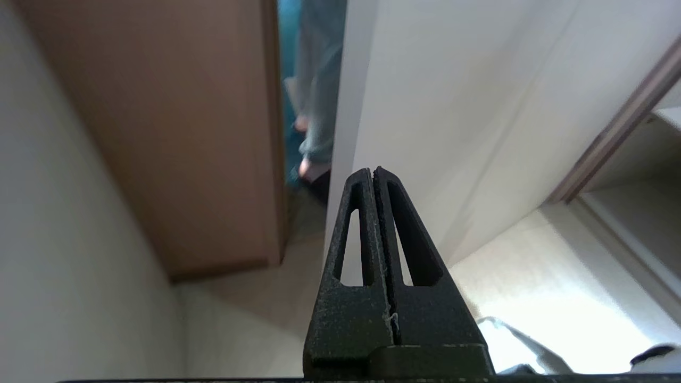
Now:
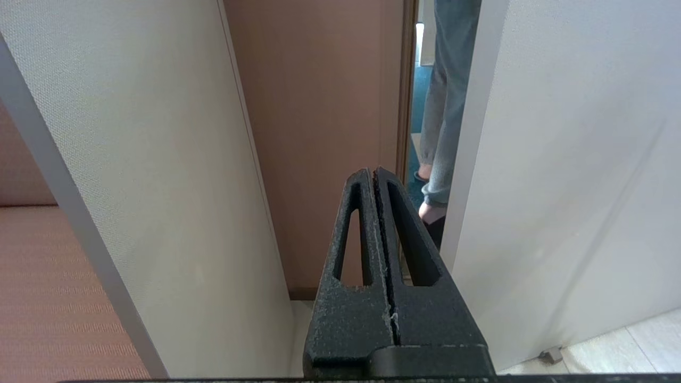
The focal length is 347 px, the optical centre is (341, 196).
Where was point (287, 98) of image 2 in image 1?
[123, 69]
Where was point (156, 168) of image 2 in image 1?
out of view
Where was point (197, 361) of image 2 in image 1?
out of view
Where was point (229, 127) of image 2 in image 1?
[43, 127]
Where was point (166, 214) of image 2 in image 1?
out of view
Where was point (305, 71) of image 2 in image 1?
[140, 34]
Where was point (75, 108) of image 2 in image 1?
out of view
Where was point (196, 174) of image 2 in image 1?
[3, 217]
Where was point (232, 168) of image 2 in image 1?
[64, 178]
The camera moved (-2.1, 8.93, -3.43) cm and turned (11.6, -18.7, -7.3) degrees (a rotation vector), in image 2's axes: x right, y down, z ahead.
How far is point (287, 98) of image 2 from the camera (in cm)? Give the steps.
In image 1: (123, 69)
Lens distortion: small
Corrected for the turn = (123, 69) rotated by (-11.6, 18.7, 7.3) degrees = (275, 139)
Shift in y = 139 - 98 = 41 px
Pixels from centre = 139 - 196 = -57 px
Depth = (focal length × move down - pixels from centre × move ahead) / shift = (347 × 8.93 - (-57) × (-3.43)) / 41 = (3098.71 - 195.51) / 41 = 2903.2 / 41 = 70.8 cm
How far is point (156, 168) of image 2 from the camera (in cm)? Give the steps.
In image 1: out of view, so can't triangulate
Depth by eye ≈ 35.3 cm
